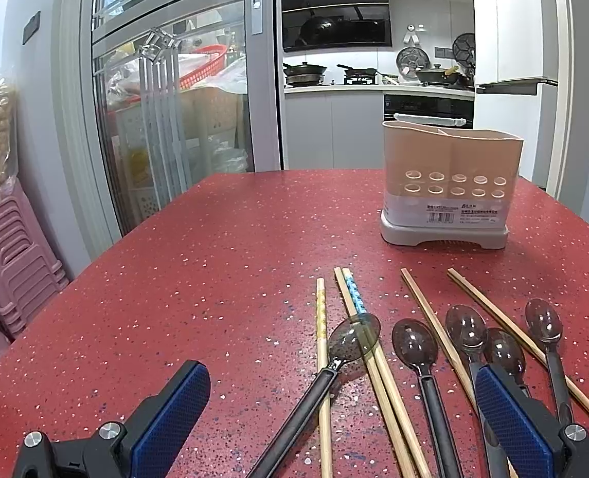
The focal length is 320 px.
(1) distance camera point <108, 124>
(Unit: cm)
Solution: Depth: 91 cm.
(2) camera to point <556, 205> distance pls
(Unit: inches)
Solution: Somewhere near 17 in.
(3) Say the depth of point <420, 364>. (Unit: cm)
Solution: Roughly 18 cm.
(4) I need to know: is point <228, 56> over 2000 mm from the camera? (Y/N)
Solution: N
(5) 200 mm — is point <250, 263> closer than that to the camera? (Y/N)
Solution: N
